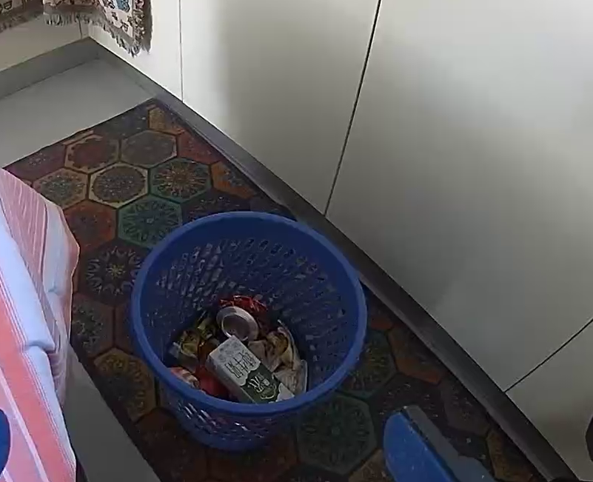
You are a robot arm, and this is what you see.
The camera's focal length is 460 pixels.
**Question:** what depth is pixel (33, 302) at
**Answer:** About 0.214 m from the camera.

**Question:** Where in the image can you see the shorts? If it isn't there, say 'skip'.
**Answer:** skip

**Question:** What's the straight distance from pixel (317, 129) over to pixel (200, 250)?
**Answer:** Around 0.270 m, point to point.

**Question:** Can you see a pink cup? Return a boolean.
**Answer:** false

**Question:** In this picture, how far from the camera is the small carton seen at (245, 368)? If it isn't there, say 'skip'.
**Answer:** About 0.583 m.

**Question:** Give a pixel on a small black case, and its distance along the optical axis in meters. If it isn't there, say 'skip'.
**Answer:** skip

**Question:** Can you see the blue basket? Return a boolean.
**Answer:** true

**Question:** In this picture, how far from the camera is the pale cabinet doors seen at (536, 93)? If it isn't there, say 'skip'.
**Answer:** About 0.407 m.

